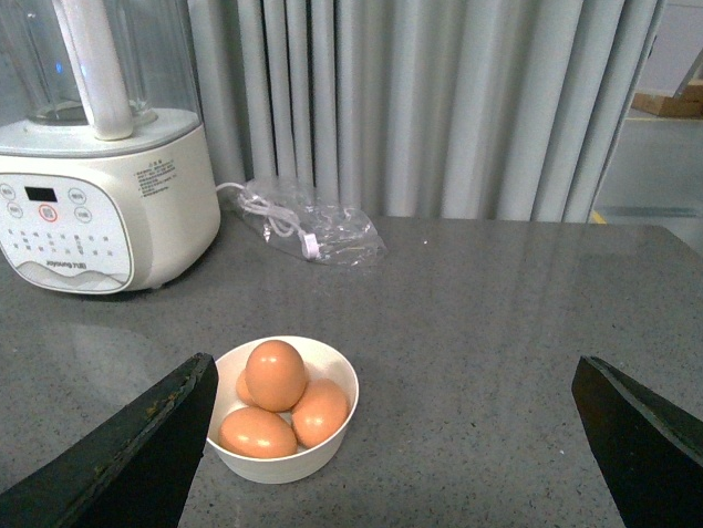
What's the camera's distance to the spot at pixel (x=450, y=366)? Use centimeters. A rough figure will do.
41 centimeters

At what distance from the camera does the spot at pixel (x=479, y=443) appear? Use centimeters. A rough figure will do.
34 centimeters

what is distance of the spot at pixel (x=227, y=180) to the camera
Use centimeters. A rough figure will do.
70 centimeters

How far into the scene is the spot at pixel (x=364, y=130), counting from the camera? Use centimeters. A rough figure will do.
66 centimeters

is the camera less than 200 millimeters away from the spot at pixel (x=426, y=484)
No

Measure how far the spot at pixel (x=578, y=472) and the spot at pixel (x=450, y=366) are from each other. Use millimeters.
132 millimeters

